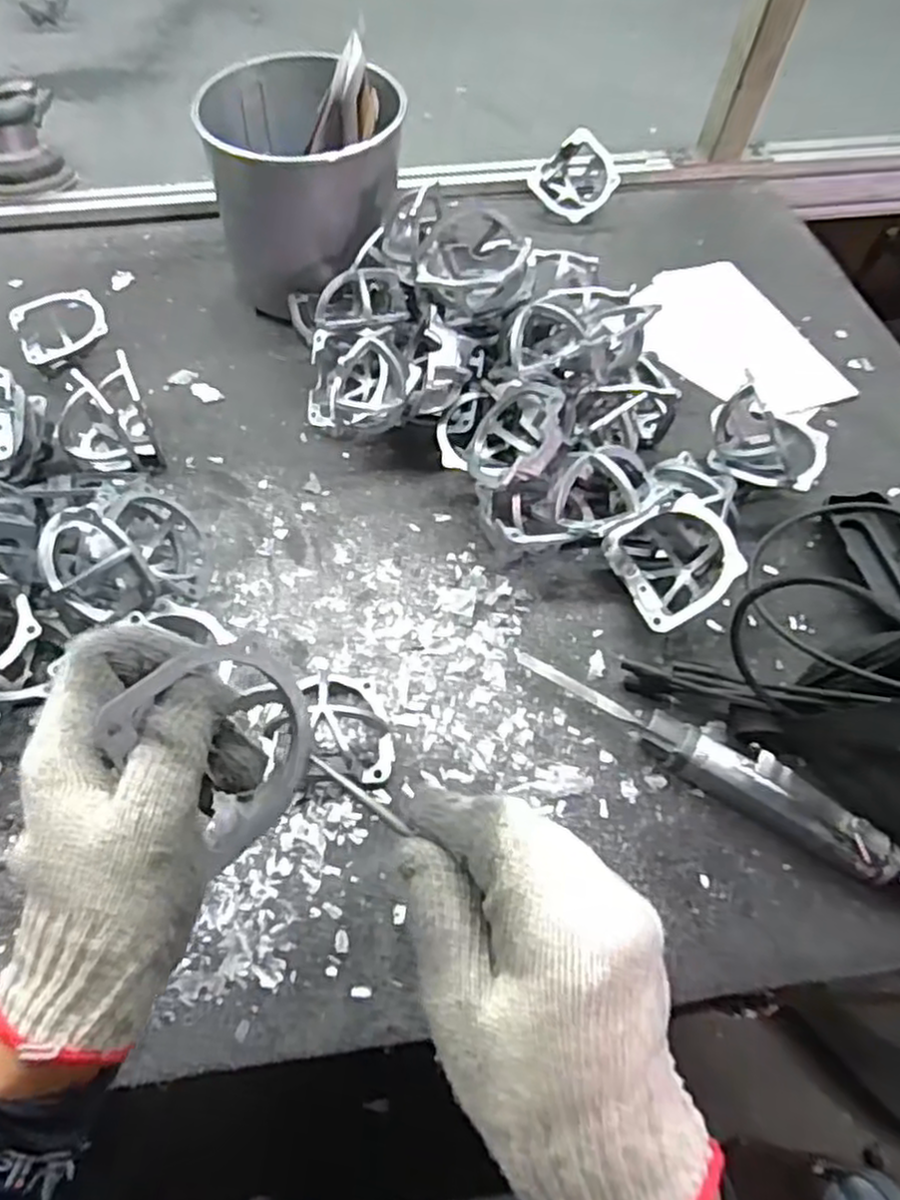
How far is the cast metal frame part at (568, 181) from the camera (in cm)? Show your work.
Edges: (543, 208), (607, 149)
True span ~ 9.9 cm
Span in pixels = sqrt((607 - 543)**2 + (208 - 149)**2) = 87 px
Focal length ~ 730 px
Depth = focal length * true span / span in pixels = 730 * 9.9 / 87 = 83.1 cm
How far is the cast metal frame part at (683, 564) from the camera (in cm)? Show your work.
Edges: (625, 592), (730, 527)
True span ~ 8.9 cm
Span in pixels = sqrt((730 - 625)**2 + (592 - 527)**2) = 123 px
Depth = focal length * true span / span in pixels = 730 * 8.9 / 123 = 52.8 cm
